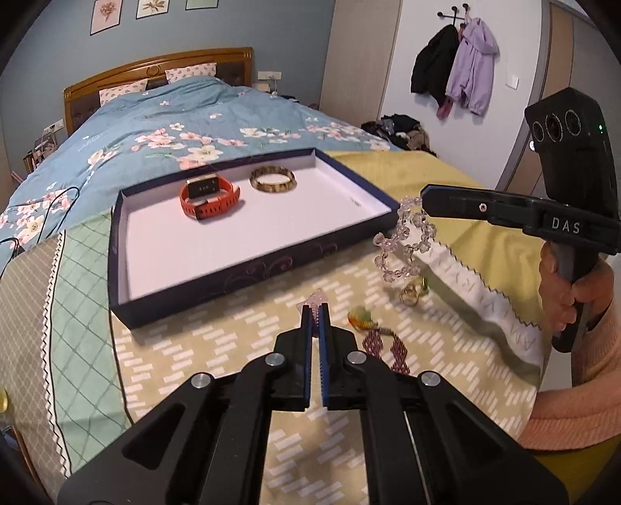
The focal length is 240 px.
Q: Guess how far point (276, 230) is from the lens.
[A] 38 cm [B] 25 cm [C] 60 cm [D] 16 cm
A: [B] 25 cm
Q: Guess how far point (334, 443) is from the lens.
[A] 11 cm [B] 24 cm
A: [A] 11 cm
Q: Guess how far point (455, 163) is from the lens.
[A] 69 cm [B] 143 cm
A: [B] 143 cm
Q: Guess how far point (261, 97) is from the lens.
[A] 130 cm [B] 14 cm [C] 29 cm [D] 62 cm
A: [A] 130 cm
